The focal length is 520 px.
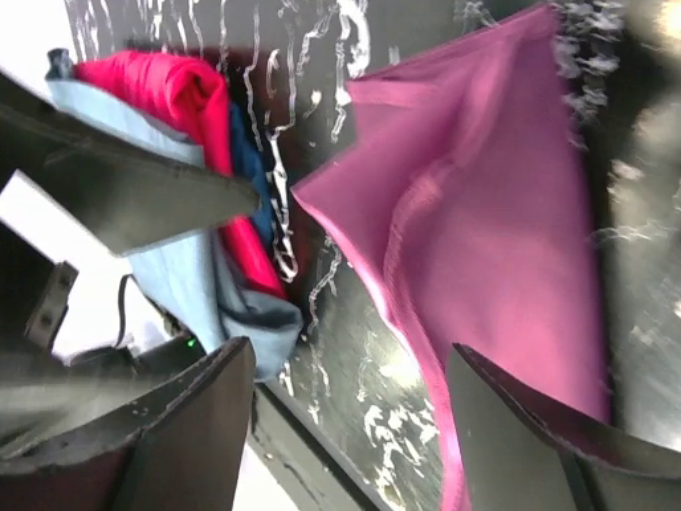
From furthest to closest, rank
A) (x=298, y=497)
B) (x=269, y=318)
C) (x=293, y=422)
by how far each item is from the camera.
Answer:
(x=298, y=497)
(x=293, y=422)
(x=269, y=318)

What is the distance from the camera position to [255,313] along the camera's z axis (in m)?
0.351

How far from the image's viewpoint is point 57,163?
189mm

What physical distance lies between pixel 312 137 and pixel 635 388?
19.1 cm

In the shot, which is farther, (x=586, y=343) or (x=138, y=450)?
(x=586, y=343)

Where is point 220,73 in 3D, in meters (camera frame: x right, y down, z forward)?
(-0.075, -0.114, 0.332)

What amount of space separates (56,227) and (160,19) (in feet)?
1.402

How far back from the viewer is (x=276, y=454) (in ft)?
1.648

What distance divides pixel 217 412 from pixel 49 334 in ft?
0.389

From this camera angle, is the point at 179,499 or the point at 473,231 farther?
the point at 473,231

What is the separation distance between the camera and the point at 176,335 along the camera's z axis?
0.564 metres

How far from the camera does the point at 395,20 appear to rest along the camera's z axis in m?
0.208

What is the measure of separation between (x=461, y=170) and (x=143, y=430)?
12.0 cm

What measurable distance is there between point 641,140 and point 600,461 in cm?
11.9

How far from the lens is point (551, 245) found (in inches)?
6.75

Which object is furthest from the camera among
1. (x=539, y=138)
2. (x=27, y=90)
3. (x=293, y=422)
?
(x=293, y=422)

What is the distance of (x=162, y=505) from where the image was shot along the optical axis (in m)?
0.081

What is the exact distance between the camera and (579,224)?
0.558 ft

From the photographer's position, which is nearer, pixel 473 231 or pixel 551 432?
pixel 551 432

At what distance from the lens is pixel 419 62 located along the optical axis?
0.186 metres

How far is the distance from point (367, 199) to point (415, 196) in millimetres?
15

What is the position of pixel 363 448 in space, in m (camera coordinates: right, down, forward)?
(0.017, 0.137, 0.362)

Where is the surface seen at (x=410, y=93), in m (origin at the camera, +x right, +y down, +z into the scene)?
(0.023, -0.054, 0.176)
